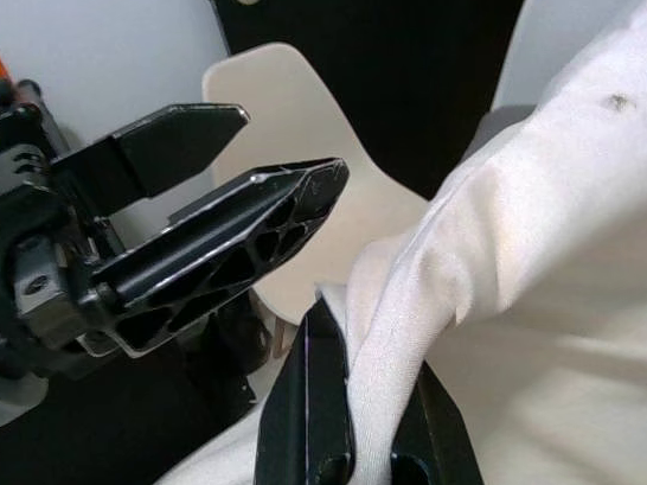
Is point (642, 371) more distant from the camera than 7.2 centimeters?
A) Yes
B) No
A
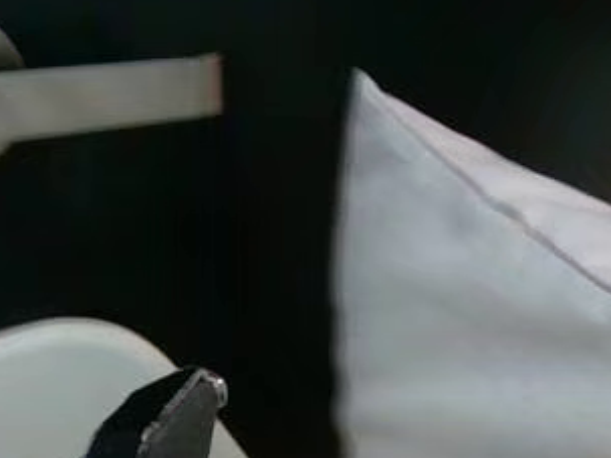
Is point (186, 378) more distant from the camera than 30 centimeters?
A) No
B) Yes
A
